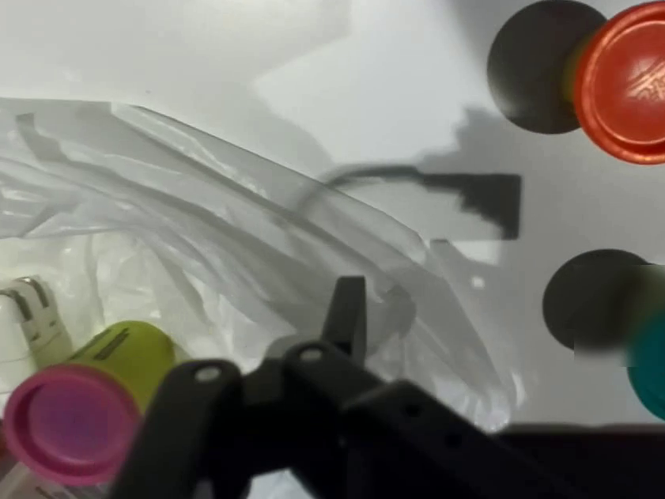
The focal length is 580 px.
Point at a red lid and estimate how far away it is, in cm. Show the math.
Location: (655, 88)
Endpoints: (657, 1), (657, 163)
Size in the image = 163 - 1 = 162 px
True size ~ 5.0 cm
Distance from the camera = focal length * true size / size in the image = 580 * 5.0 / 162 = 17.9 cm
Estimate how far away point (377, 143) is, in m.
0.244
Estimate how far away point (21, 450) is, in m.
0.224
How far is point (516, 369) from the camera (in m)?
0.277
